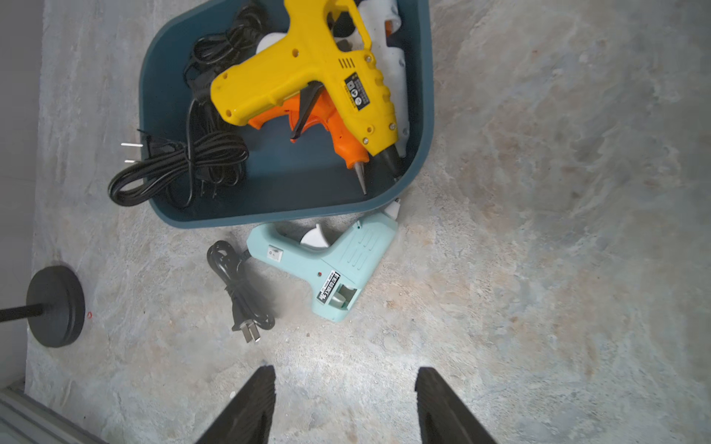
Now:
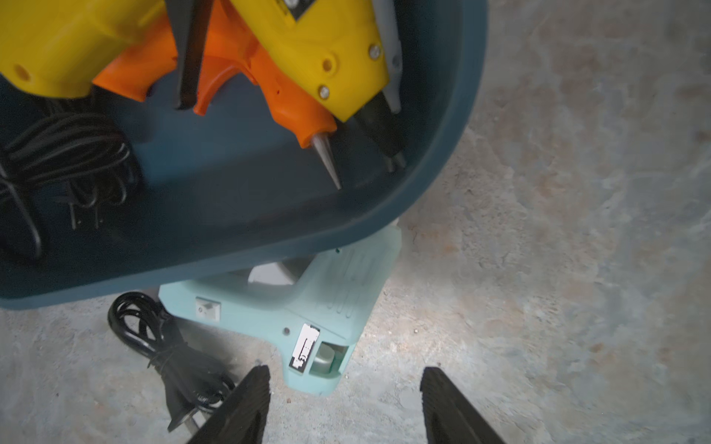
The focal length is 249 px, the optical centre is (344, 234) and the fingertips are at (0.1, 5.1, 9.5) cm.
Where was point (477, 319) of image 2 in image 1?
[440, 290]
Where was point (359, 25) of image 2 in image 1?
[386, 115]
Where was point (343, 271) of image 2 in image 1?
[360, 240]
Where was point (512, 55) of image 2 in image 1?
[473, 136]
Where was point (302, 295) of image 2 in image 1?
[333, 252]
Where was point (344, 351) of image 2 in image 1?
[353, 293]
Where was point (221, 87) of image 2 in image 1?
[307, 129]
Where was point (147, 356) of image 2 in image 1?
[226, 282]
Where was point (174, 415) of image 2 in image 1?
[236, 320]
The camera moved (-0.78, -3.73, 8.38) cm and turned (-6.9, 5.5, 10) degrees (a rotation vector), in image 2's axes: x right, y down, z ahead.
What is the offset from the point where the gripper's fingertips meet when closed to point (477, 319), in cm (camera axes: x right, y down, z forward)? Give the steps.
Match in image 1: (440, 290)
Lens distortion: small
With the camera's turn undone = (440, 290) rotated by (6.9, -5.5, -10) degrees = (418, 243)
Parallax in y = 243 - 319 = -76 px
Pixels from centre = 243 - 234 = 9 px
Depth = (focal length * move down - pixels from centre * move ahead) / parallax = (249 * (-3.73) - 9 * 8.38) / (-76) = (-928.77 - 75.42) / (-76) = -1004.19 / (-76) = 13.2 cm
Right of the camera ≈ 7.0 cm
Down from the camera ≈ 4.1 cm
Offset = (right, down, depth) - fingertips = (7.0, 4.1, 13.2) - (0.1, 5.1, 9.5) = (6.9, -1.0, 3.7) cm
If I closed now, would that point be between the fingertips? no
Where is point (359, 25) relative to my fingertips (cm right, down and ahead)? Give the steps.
Match in image 1: (386, 115)
Lens distortion: small, but non-square pixels can throw off triangulation
Depth by eye ≈ 7.9 cm
Right of the camera ≈ 0.5 cm
Down from the camera ≈ -6.2 cm
Offset = (right, down, depth) - fingertips = (0.5, -6.2, 7.9) - (0.1, 5.1, 9.5) = (0.4, -11.3, -1.6) cm
If I closed now, would that point be between the fingertips? no
